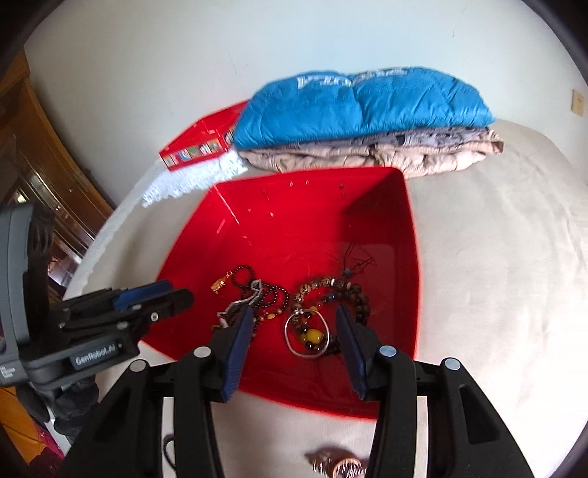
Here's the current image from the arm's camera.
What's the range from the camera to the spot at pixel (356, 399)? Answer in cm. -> Roughly 15.5 centimeters
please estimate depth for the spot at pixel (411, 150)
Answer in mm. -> Roughly 281 millimeters
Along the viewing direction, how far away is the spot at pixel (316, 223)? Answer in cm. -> Roughly 28.8 centimeters
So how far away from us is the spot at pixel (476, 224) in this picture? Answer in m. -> Roughly 0.210 meters
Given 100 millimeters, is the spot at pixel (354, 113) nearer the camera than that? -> Nope
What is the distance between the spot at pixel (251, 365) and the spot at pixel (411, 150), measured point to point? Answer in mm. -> Roughly 351 millimeters
